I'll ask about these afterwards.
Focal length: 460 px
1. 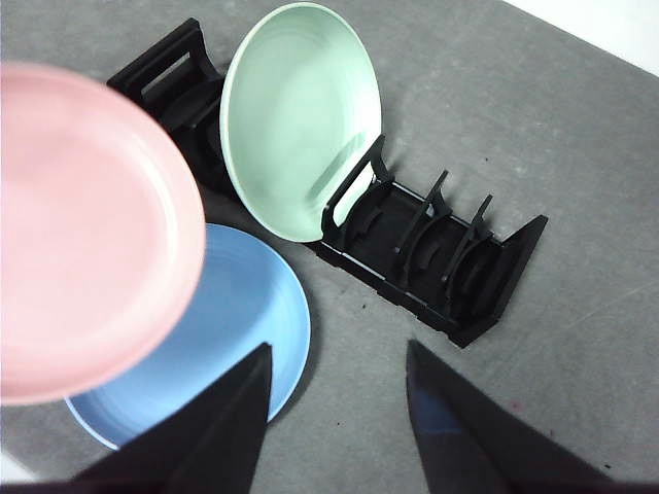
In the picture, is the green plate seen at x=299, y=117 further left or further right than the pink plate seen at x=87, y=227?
right

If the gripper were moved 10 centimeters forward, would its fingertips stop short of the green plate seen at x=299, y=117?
yes

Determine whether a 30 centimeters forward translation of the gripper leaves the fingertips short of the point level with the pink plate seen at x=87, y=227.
no

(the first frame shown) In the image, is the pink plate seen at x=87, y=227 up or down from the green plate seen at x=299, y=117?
down

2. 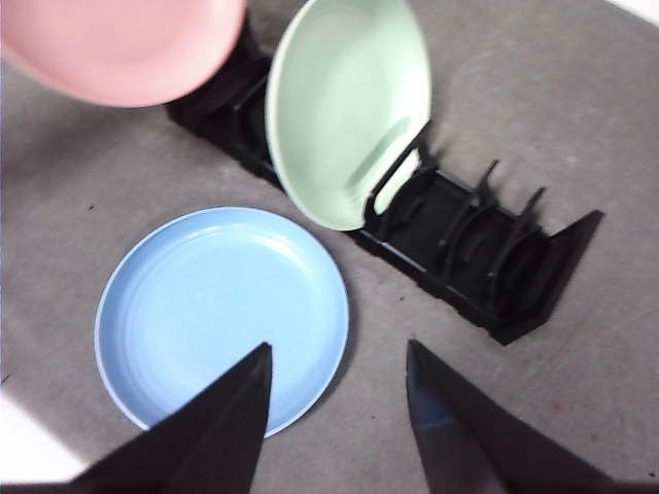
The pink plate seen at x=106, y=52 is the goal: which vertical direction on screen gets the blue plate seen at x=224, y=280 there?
up

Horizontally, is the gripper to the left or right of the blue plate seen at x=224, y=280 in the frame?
right

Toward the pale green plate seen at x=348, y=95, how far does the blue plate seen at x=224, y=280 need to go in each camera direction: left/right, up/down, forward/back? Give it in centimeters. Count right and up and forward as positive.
[11.0, 16.4, -0.5]

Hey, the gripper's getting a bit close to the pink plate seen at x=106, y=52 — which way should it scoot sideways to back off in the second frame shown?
right

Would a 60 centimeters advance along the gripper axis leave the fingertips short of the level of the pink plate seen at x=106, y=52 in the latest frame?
no

